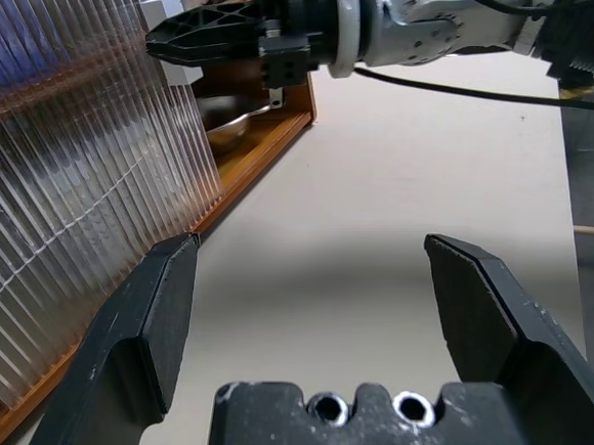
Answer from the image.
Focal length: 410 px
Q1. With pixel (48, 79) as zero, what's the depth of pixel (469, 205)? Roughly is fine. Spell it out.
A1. Four inches

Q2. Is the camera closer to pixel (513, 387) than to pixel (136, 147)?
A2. Yes

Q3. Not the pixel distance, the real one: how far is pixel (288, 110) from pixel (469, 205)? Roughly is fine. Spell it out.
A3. Eleven inches

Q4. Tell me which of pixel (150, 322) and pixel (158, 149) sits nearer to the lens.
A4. Pixel (150, 322)

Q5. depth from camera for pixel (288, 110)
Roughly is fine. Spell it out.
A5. Twenty inches

